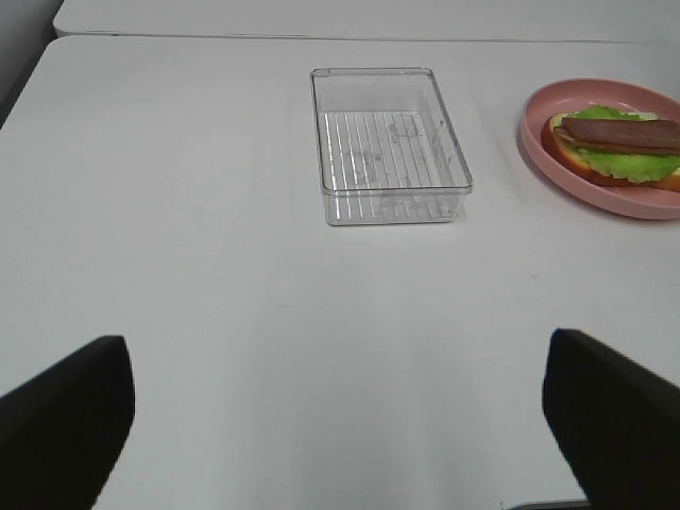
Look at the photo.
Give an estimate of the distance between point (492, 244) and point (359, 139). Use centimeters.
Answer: 18.4
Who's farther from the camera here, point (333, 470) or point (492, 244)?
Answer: point (492, 244)
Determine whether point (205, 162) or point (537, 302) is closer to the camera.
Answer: point (537, 302)
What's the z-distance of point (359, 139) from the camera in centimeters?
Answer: 56.5
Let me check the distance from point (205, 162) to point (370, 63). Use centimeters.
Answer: 26.4
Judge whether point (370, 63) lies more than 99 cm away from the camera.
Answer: No.
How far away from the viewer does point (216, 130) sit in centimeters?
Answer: 56.0
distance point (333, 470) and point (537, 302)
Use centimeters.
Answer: 21.6
